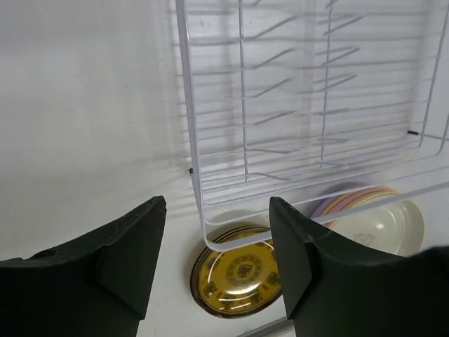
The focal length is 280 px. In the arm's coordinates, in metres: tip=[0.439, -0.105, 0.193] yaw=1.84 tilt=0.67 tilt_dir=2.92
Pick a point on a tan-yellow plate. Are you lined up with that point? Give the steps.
Tan-yellow plate: pixel (234, 283)
Where the gripper would land if lowered straight down: (167, 141)
Error right in the picture ≈ 0.080 m
Error up in the picture ≈ -0.215 m
Picture right, in the arm's axes = (cos(yaw), sin(yaw)) = (cos(1.84), sin(1.84)) = (-0.266, 0.964)
Picture up, in the arm's axes = (-sin(yaw), cos(yaw)) = (-0.964, -0.266)
Move = error right × picture right + error up × picture up = 0.080 × (-0.266, 0.964) + (-0.215) × (-0.964, -0.266) = (0.186, 0.134) m
New position = tip + move = (0.439, -0.105) + (0.186, 0.134) = (0.625, 0.029) m
Length of the move = √(0.186² + 0.134²) = 0.229 m
Lined up (within 0.02 m)? 0.229 ≥ 0.02, so no
